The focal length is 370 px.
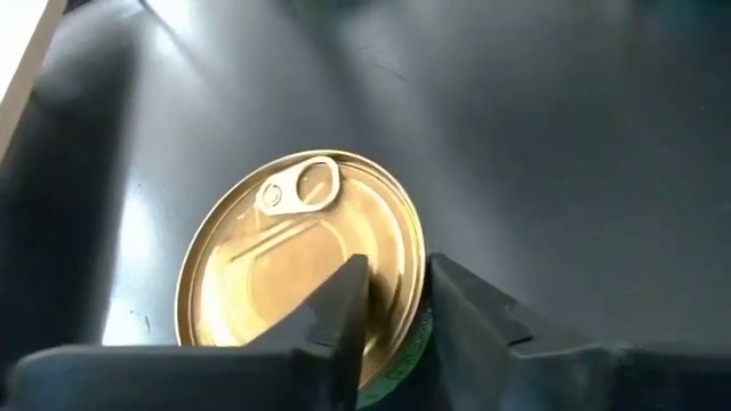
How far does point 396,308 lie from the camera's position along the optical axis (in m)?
0.096

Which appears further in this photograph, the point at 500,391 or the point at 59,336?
the point at 59,336

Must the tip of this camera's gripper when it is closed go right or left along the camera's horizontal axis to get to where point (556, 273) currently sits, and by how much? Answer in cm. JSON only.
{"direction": "right", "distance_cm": 5.0}

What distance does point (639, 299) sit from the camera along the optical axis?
10.6cm

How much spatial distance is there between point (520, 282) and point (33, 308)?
0.769 ft

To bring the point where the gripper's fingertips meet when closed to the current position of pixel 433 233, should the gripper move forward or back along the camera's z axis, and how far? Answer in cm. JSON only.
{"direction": "forward", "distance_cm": 2.6}

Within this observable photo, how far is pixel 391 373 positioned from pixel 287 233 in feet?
0.168

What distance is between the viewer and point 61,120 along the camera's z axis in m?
0.267

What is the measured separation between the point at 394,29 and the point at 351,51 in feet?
0.083

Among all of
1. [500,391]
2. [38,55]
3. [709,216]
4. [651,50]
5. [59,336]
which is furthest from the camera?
[38,55]

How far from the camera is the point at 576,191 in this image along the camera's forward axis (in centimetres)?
12.6

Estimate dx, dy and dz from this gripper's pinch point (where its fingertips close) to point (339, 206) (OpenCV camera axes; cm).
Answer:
(-1.9, -2.0, 0.4)

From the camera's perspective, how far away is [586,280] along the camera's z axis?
0.113 metres

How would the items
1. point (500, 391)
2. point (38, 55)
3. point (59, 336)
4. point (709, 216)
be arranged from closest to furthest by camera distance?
point (500, 391), point (709, 216), point (59, 336), point (38, 55)

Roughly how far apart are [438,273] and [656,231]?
0.244ft

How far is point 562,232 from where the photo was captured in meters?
0.121

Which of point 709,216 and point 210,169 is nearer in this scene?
point 709,216

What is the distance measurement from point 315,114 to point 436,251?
0.095m

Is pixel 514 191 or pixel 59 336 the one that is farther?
pixel 59 336

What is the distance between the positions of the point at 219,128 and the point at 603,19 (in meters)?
0.190

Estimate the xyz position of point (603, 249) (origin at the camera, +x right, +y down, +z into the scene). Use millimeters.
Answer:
(74, 13, 115)

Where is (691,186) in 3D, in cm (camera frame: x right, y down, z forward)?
(10.1, -0.7, 11.5)

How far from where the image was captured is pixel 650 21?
14.5 cm

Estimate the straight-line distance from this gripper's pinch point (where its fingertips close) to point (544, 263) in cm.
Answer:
4.8

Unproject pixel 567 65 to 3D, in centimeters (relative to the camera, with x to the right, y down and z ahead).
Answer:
(8.1, -5.8, 14.9)

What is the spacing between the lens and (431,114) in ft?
0.525

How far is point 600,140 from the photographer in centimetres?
13.1
